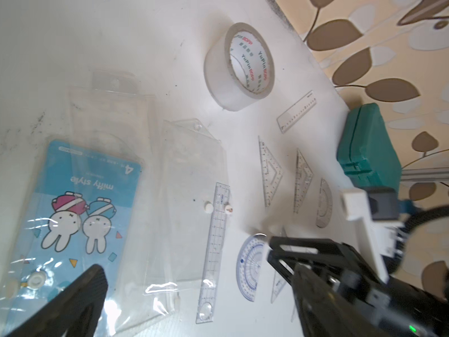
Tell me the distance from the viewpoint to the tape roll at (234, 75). roughly 0.231 meters
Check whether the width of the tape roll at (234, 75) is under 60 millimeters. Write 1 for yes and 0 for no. 0
